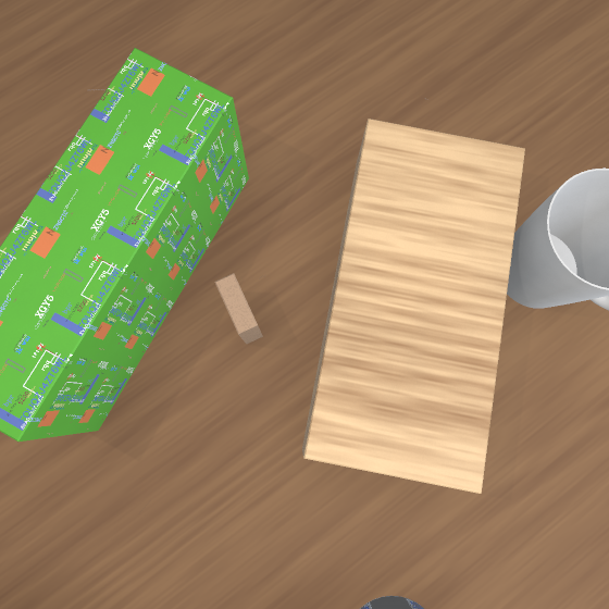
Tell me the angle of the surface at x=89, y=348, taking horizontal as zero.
90 degrees
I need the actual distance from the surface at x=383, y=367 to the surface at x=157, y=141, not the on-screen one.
7.1in
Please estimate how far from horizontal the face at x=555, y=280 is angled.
87 degrees
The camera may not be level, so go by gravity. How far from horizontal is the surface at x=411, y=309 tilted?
0 degrees
